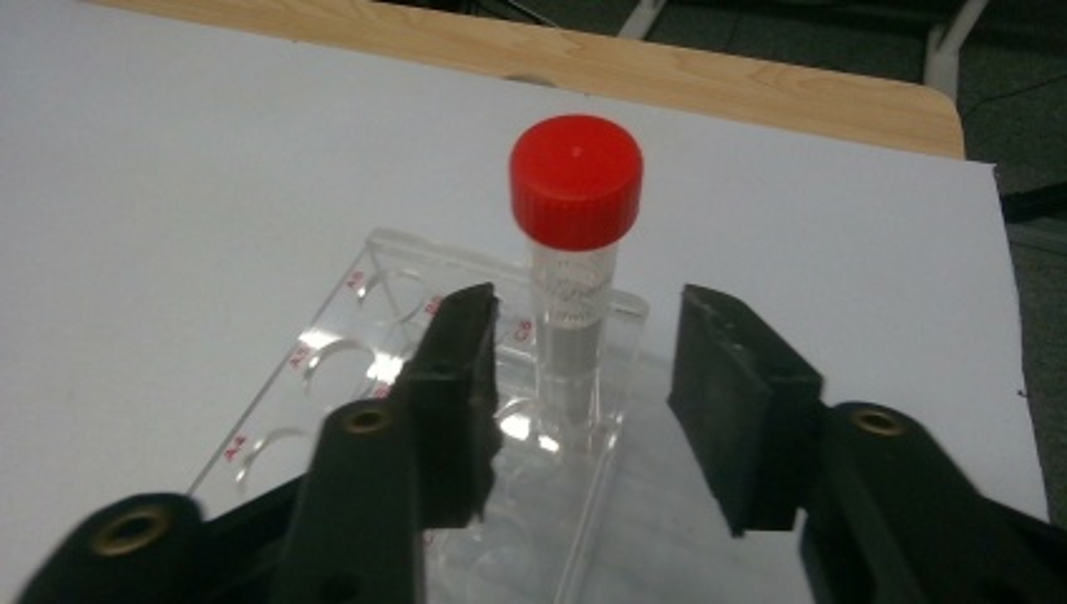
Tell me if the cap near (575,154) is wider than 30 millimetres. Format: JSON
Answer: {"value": false}
